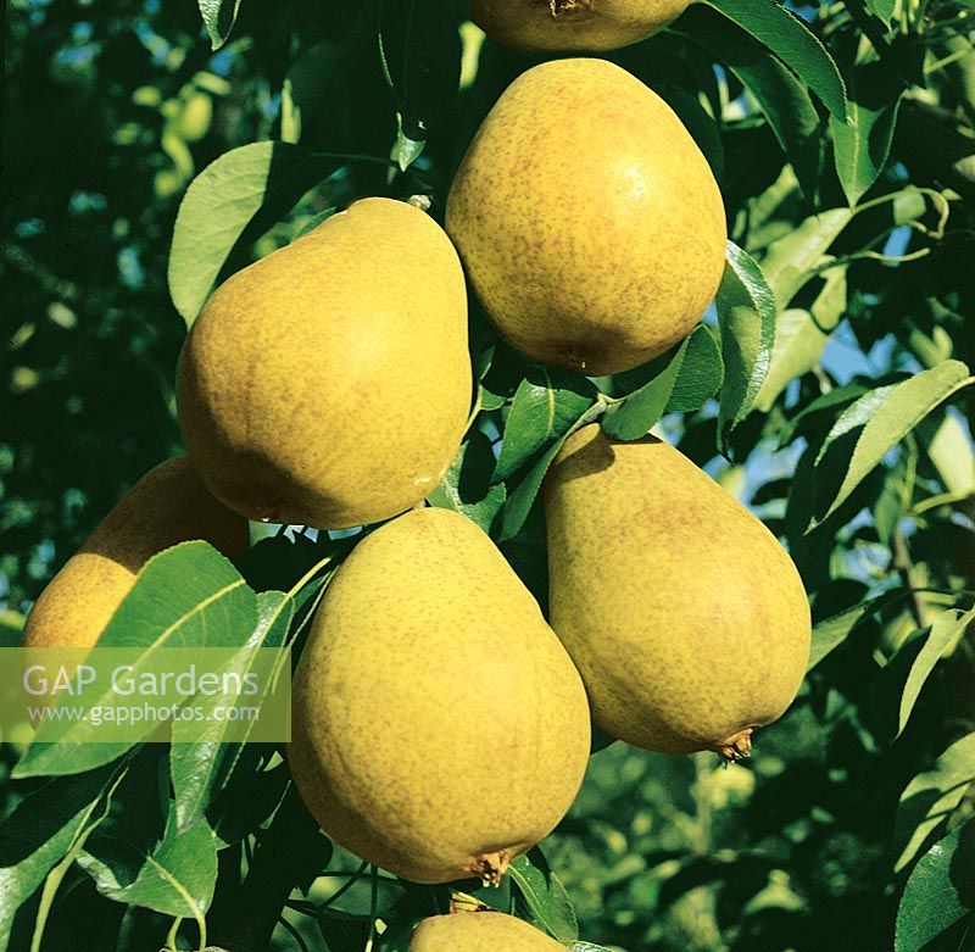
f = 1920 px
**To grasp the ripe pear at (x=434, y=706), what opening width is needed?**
Approximately 0.068 meters

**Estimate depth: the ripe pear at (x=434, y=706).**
Approximately 0.443 meters

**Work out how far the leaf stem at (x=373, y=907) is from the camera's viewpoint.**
Approximately 0.498 meters

